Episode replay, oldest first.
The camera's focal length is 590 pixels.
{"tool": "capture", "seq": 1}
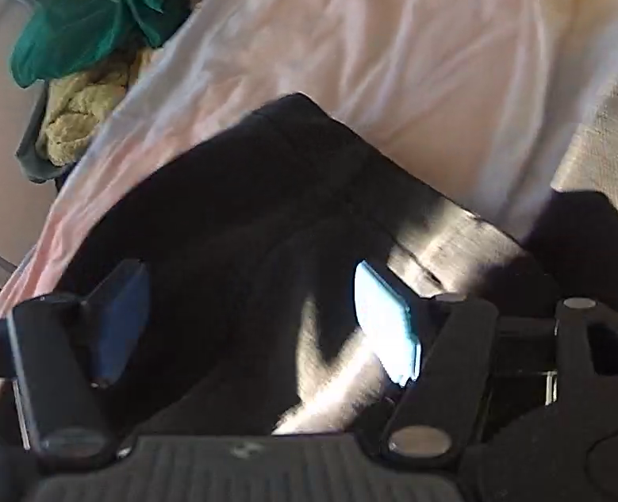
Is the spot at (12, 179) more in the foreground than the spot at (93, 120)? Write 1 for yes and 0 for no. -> 0
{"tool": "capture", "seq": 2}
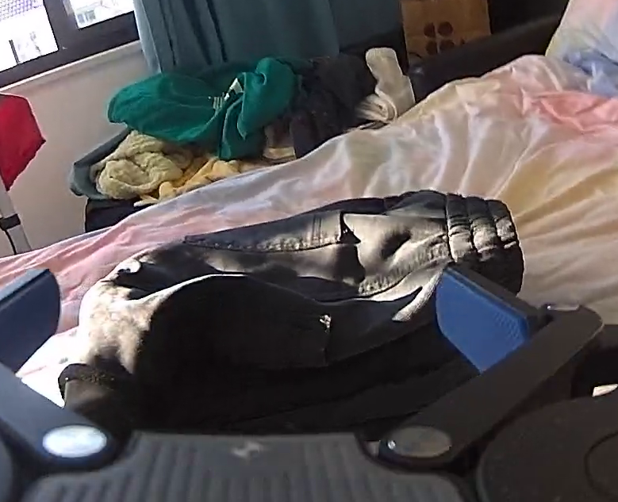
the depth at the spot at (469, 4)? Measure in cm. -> 168.6
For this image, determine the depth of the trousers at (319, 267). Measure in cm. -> 45.7
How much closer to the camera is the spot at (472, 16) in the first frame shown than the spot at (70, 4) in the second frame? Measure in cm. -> 154.1
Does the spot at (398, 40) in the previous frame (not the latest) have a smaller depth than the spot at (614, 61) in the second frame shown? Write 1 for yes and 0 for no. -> 1
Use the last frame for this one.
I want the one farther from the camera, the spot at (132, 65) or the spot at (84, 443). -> spot at (132, 65)
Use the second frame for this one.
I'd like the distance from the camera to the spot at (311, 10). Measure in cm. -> 186.9
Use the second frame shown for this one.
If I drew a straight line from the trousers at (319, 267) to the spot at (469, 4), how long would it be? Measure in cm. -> 153.0
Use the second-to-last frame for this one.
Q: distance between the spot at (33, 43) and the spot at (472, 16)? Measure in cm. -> 128.8
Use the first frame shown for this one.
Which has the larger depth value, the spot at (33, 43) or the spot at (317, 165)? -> spot at (33, 43)
